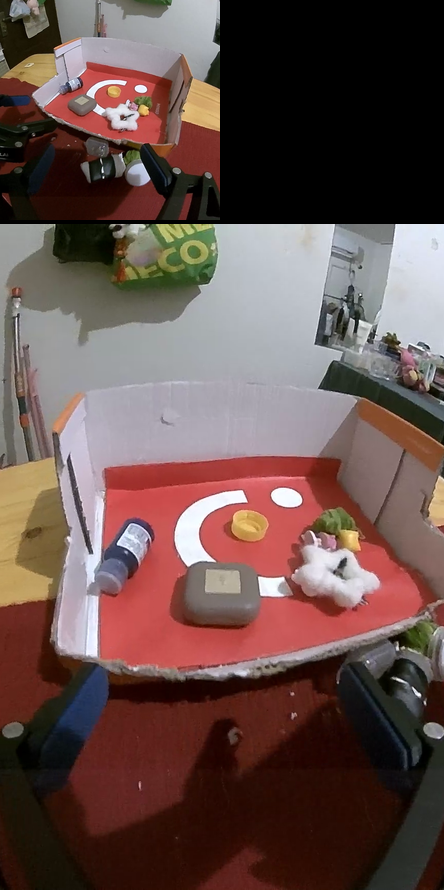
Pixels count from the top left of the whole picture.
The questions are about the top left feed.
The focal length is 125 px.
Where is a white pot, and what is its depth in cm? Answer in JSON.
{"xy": [134, 167], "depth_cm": 14.7}
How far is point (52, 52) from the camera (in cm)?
137.8
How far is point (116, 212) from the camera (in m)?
0.127
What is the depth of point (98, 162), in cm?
16.3
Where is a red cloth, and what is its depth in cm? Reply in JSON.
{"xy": [117, 214], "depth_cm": 12.5}
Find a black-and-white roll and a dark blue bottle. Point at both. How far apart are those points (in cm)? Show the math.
Black-and-white roll: pixel (104, 169), depth ≈ 15.6 cm
Dark blue bottle: pixel (72, 85), depth ≈ 28.7 cm
Gap in the image plane ≈ 15.6 cm
Depth gap = 28.7 - 15.6 = 13.1 cm
Distance = √(gap in the image plane² + depth gap²) = √(15.6² + 13.1²) = 20.4 cm
